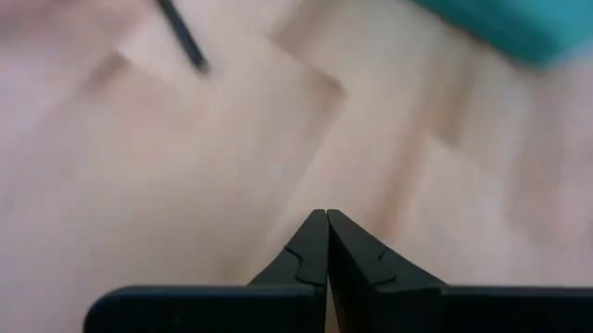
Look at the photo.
(1) distance camera the thin dark brush @ 182,38
(Unit: mm) Number only.
Solution: 124
(2) please estimate depth for the spot at pixel 496,166
(Unit: mm) Number only.
Solution: 137
(3) which of the spot at pixel 53,274 and the spot at pixel 387,58 does the camera see from farther away
Solution: spot at pixel 387,58
(4) Based on this photo, what's the distance between the thin dark brush @ 182,38 and the spot at pixel 496,166, in mm? Number only.
Solution: 150
(5) Quick one: depth of the spot at pixel 236,204, in mm? Number only.
Solution: 105
